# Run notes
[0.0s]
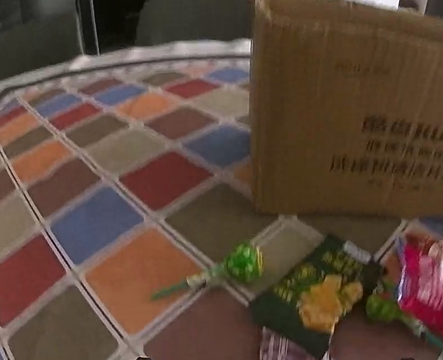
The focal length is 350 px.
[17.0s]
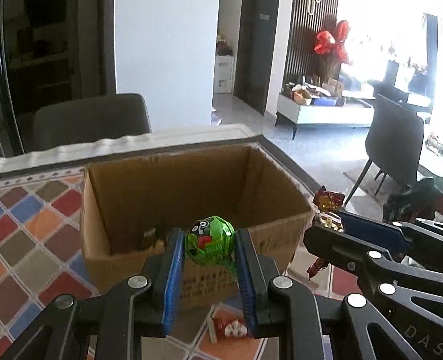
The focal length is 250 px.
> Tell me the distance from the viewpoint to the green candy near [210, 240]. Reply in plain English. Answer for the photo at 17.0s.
The green candy near [210, 240] lies at roughly 4.5 in from the camera.
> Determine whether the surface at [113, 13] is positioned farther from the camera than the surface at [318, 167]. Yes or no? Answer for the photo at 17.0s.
No
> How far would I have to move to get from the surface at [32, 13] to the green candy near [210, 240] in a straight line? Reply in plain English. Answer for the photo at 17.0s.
In the real scene, the surface at [32, 13] and the green candy near [210, 240] are separated by 144.4 in, point to point.
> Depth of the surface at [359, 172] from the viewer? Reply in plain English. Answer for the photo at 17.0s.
The scene depth at the surface at [359, 172] is 82.3 in.
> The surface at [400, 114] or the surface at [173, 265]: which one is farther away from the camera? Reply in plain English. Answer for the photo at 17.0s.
From the camera's viewpoint, the farther of the surface at [400, 114] and the surface at [173, 265] is the surface at [400, 114].
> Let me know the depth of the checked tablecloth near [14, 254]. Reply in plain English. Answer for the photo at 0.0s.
Judging by eye, the checked tablecloth near [14, 254] is 9.9 in from the camera.
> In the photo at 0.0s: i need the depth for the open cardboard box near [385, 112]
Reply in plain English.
The open cardboard box near [385, 112] lies at roughly 7.8 in from the camera.
